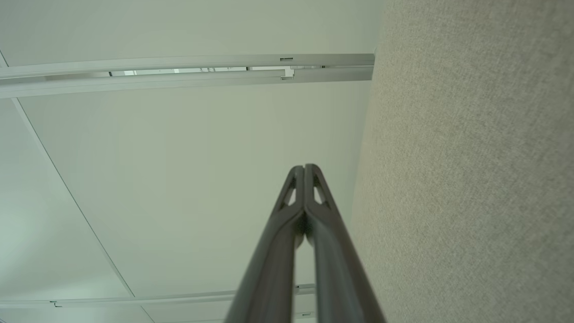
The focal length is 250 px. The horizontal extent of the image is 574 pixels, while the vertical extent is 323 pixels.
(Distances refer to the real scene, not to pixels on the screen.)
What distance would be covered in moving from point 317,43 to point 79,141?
2.331ft

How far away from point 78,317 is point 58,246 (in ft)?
1.784

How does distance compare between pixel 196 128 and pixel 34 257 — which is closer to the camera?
pixel 196 128

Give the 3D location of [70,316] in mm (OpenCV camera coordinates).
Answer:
(-1053, 754, 1223)

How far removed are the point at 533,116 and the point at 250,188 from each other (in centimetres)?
73.9

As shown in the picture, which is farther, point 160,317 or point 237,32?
point 160,317

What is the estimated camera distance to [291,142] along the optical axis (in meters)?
0.720

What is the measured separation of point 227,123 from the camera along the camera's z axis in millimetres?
686

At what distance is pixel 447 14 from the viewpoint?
0.564 ft

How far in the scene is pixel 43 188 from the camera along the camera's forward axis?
806 mm

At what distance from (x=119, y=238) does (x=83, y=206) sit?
16.6cm

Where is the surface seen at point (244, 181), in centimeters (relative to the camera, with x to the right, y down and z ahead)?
(-13.1, 6.3, 79.1)

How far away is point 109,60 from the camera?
0.601m

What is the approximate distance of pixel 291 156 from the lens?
2.447ft

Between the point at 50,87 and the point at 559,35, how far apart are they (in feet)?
2.987

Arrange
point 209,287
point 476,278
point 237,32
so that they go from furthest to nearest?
1. point 209,287
2. point 237,32
3. point 476,278

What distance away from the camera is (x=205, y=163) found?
0.754 metres

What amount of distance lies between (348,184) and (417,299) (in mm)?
575

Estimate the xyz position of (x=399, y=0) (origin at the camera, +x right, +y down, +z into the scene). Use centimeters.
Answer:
(11.6, -16.5, 24.3)

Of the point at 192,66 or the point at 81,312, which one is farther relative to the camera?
the point at 81,312

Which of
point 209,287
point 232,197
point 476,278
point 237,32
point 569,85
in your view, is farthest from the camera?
point 209,287

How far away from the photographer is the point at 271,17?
0.552 meters

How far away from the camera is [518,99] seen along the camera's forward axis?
123 mm
